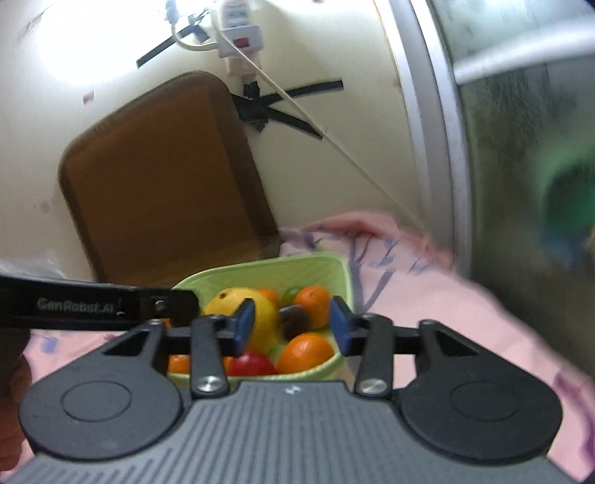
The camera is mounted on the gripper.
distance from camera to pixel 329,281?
approximately 10.3 inches
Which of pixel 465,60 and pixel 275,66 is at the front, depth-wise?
pixel 465,60
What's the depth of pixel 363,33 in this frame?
approximately 14.6 inches
